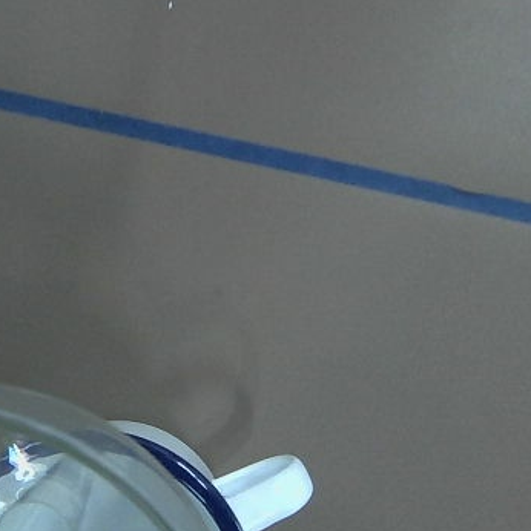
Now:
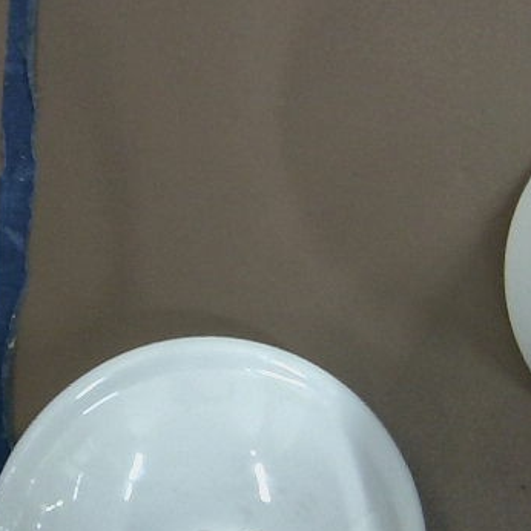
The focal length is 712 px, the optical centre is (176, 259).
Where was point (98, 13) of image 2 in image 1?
out of view
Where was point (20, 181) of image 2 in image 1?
out of view
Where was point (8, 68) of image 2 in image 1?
out of view
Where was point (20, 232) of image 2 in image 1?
out of view
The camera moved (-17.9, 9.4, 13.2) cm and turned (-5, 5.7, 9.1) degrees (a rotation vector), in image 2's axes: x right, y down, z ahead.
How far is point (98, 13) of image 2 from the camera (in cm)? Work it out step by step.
Match in image 1: out of view, so can't triangulate
Depth ≈ 18.8 cm
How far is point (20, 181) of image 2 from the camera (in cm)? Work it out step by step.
Match in image 1: out of view, so can't triangulate
Depth ≈ 18.6 cm
